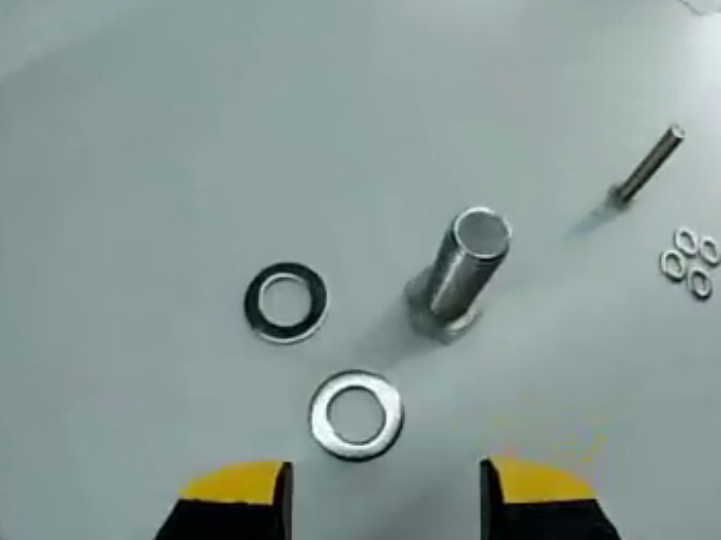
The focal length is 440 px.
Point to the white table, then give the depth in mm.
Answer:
(148, 79), 244 mm

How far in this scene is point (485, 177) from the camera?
0.212 m

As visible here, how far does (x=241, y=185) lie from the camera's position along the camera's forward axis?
0.208m

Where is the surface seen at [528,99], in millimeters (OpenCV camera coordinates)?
(103, -105, 238)

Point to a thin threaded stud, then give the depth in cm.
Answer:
[646, 165], 17.9 cm

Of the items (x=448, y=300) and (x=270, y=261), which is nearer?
(x=448, y=300)

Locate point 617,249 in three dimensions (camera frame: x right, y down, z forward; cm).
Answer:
(13.3, -1.1, 19.7)

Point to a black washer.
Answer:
(288, 298)

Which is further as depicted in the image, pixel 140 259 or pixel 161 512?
pixel 140 259

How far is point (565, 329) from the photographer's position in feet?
0.589

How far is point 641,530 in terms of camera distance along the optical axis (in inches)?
5.47

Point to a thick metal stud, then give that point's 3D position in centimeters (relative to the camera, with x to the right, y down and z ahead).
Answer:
[459, 265], at (3.0, -0.1, 12.9)

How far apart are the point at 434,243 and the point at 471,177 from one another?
0.044 m

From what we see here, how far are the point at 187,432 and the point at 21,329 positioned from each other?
11.3 cm

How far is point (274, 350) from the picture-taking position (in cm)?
17.5

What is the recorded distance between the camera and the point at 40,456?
14.9cm

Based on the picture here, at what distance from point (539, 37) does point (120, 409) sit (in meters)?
0.348

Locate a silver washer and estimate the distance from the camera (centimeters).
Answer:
(356, 417), 16.4 centimeters

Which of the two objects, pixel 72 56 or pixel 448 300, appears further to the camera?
pixel 72 56

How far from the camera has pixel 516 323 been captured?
18.1 cm

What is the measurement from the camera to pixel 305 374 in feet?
0.562

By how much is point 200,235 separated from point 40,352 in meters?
0.105
